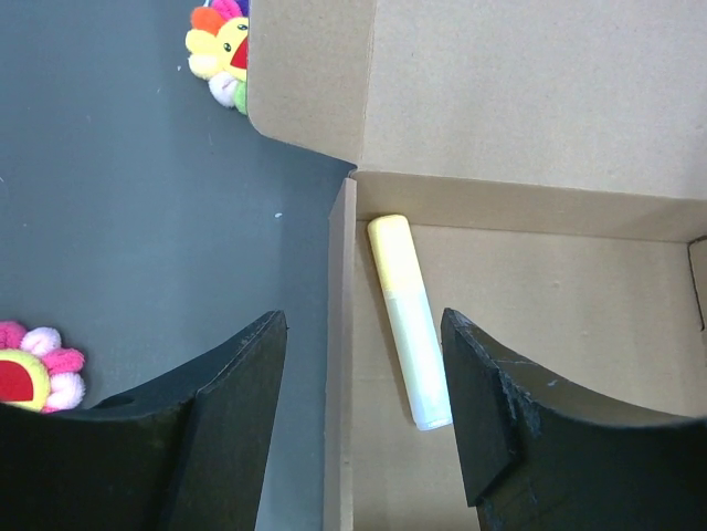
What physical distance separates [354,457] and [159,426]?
18.8cm

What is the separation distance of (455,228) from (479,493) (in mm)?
187

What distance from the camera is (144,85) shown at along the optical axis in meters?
0.25

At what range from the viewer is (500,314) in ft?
0.85

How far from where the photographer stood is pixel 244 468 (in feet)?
0.34

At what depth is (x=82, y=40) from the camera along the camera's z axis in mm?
245

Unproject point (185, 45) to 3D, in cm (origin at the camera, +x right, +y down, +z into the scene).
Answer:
(-10.4, -13.2, 25.6)

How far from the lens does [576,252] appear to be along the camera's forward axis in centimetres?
27.9

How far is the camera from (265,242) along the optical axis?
0.798 feet

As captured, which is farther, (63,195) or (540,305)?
(540,305)

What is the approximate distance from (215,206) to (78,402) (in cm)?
11.8

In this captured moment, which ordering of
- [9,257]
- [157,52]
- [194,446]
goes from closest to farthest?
[194,446]
[9,257]
[157,52]

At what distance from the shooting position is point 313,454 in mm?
227

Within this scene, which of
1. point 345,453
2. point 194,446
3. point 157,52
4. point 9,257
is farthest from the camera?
point 157,52

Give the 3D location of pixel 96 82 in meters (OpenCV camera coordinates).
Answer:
(-0.149, -0.104, 0.242)

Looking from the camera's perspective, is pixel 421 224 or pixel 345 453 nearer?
pixel 345 453

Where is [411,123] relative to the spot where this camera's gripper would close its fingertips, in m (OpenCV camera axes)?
(0.022, -0.083, 0.042)

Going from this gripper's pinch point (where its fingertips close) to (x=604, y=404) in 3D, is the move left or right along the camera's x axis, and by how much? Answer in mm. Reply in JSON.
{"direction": "right", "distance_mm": 40}

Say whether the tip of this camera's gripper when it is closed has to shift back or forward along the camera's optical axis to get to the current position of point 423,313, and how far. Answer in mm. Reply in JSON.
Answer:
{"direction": "forward", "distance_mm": 86}

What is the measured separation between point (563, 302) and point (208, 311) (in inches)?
8.38

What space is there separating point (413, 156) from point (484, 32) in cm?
6.2

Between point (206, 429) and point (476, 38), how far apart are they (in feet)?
0.62

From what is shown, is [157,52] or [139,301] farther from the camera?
[157,52]

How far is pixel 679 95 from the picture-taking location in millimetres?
221

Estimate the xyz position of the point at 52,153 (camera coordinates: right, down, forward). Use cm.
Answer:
(-16.5, -6.1, 23.0)

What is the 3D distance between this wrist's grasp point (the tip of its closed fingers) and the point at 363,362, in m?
0.10

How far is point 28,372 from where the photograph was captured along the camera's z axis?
0.19m
